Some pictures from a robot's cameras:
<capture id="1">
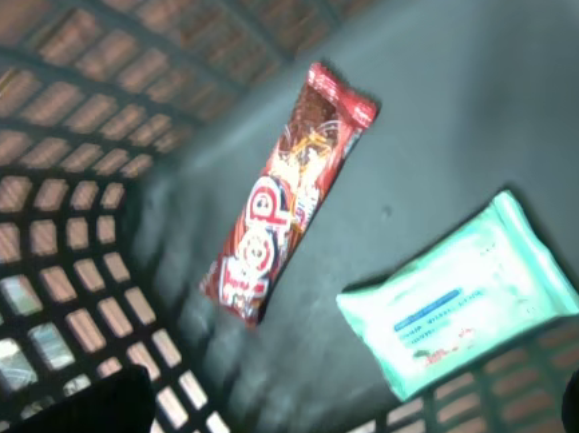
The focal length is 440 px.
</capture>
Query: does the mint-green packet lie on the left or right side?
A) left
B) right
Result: B) right
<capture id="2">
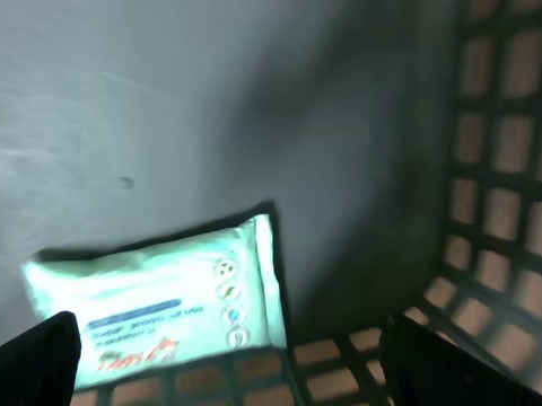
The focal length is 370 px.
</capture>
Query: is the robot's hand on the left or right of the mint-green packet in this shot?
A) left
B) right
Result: B) right
